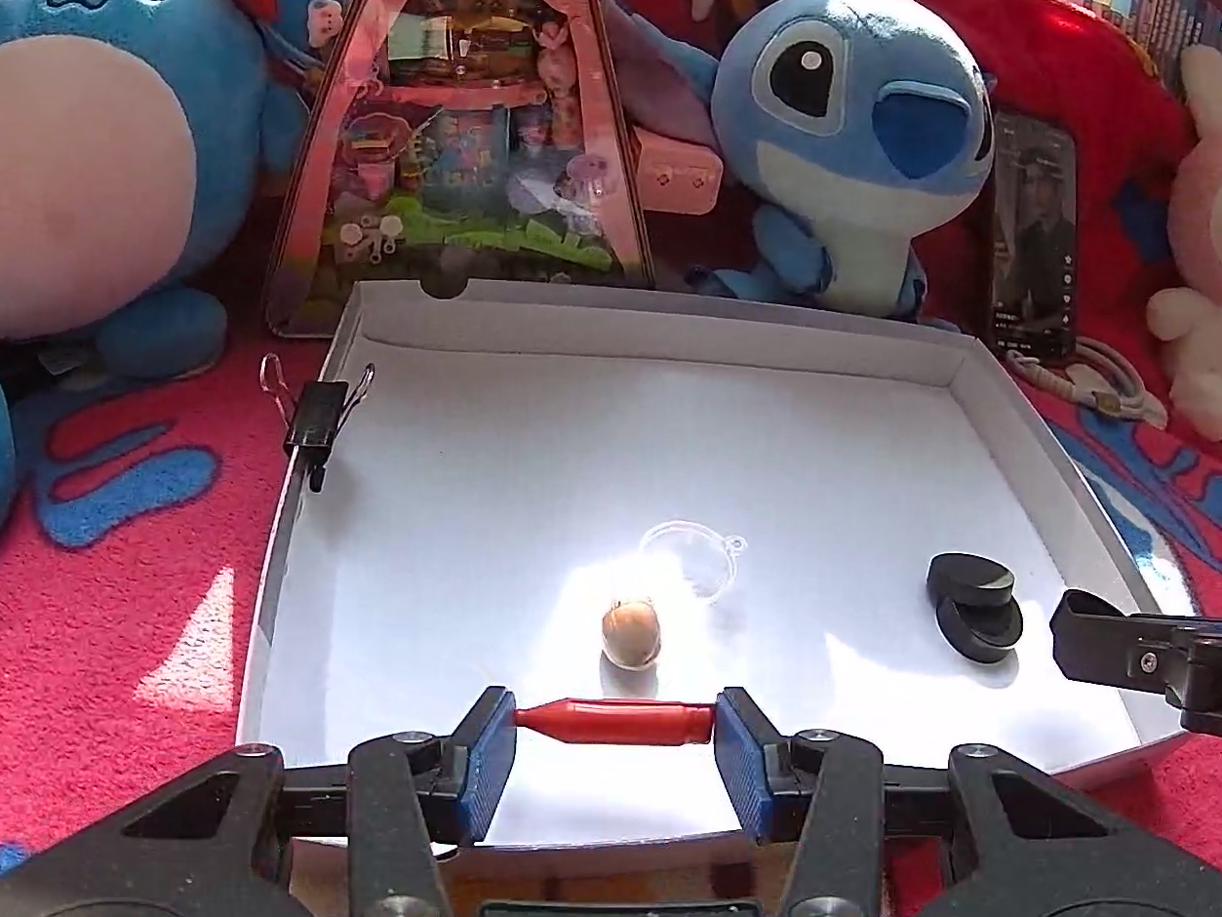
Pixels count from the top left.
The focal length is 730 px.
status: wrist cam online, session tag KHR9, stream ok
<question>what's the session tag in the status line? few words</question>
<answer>Session tag KHR9</answer>
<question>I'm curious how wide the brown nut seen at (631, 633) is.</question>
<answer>approximately 1.7 cm</answer>
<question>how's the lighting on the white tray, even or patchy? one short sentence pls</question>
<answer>It's patchy, with bright sunlit spots that look blown out.</answer>
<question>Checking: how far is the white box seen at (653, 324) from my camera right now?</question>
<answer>approximately 31.1 cm</answer>
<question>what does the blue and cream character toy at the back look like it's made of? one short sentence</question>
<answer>It looks like soft plush fabric.</answer>
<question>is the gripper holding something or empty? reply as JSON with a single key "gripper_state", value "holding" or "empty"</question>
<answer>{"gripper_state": "holding"}</answer>
